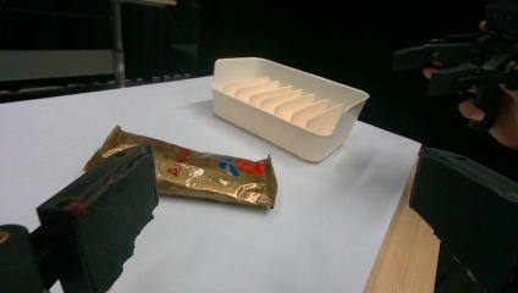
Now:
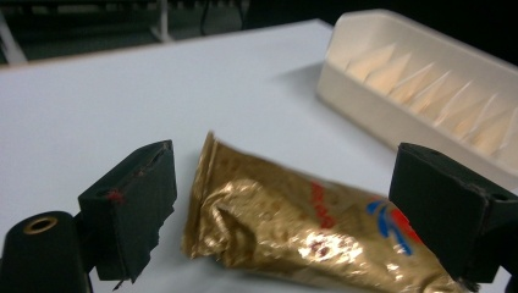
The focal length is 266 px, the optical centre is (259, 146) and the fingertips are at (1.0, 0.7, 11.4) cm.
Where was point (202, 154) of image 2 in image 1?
[109, 135]
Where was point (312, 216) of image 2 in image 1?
[173, 158]
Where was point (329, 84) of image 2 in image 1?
[217, 104]
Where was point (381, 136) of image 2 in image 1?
[253, 131]
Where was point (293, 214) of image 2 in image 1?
[161, 157]
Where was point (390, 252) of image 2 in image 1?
[223, 174]
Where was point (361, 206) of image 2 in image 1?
[212, 157]
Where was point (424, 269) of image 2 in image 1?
[243, 181]
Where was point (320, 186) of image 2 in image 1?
[189, 149]
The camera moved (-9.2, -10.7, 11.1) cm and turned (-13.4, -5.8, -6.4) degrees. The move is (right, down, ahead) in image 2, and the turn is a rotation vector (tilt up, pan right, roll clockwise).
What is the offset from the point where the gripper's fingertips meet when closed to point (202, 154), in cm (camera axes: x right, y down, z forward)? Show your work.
Same point in image 1: (109, 135)
Lens distortion: small
With the camera's turn undone = (109, 135) rotated by (13.4, 5.8, 6.4) degrees = (143, 58)
Parallax in y = 58 - 154 = -96 px
Pixels from centre = 58 - 146 = -88 px
Depth = (focal length * move down - pixels from centre * move ahead) / parallax = (266 * (-10.7) - (-88) * 11.1) / (-96) = (-2846.2 - (-976.8)) / (-96) = -1869.4 / (-96) = 19.5 cm
Right of the camera = (x - centre x) * depth / focal length = (202 - 259) * 19.5 / 266 = -4.2 cm
Down from the camera = (y - centre y) * depth / focal length = (154 - 146) * 19.5 / 266 = 0.6 cm
Offset = (right, down, depth) - fingertips = (-4.2, 0.6, 19.5) - (1.0, 0.7, 11.4) = (-5.2, -0.1, 8.1) cm
Between the fingers? no
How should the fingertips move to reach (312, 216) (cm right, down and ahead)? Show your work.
Same point in image 1: (173, 158)
Lens distortion: small
With the camera's turn undone = (173, 158) rotated by (13.4, 5.8, 6.4) degrees = (203, 88)
Parallax in y = 88 - 216 = -128 px
Pixels from centre = 88 - 146 = -58 px
Depth = (focal length * move down - pixels from centre * move ahead) / parallax = (266 * (-10.7) - (-58) * 11.1) / (-128) = (-2846.2 - (-643.8)) / (-128) = -2202.4 / (-128) = 17.2 cm
Right of the camera = (x - centre x) * depth / focal length = (312 - 259) * 17.2 / 266 = 3.4 cm
Down from the camera = (y - centre y) * depth / focal length = (216 - 146) * 17.2 / 266 = 4.5 cm
Offset = (right, down, depth) - fingertips = (3.4, 4.5, 17.2) - (1.0, 0.7, 11.4) = (2.4, 3.8, 5.8) cm
Between the fingers? no
